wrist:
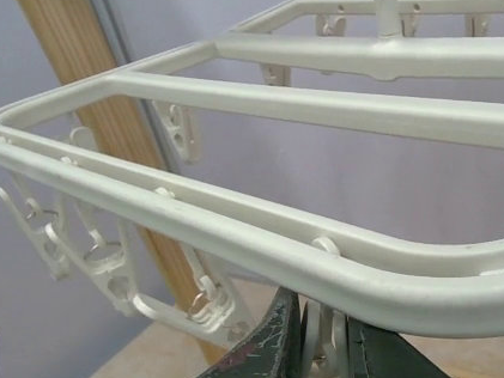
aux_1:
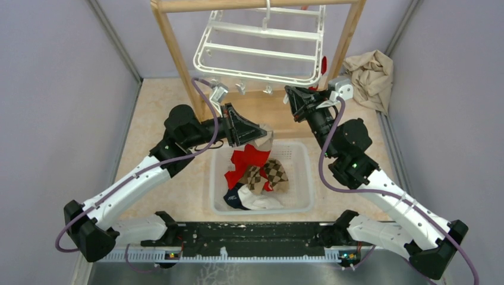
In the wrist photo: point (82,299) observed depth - 88.7 cm.
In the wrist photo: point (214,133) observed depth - 90.6 cm.
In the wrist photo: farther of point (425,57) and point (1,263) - Point (1,263).
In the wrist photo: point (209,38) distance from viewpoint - 39.7 cm.
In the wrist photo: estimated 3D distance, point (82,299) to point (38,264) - 9.4 cm.
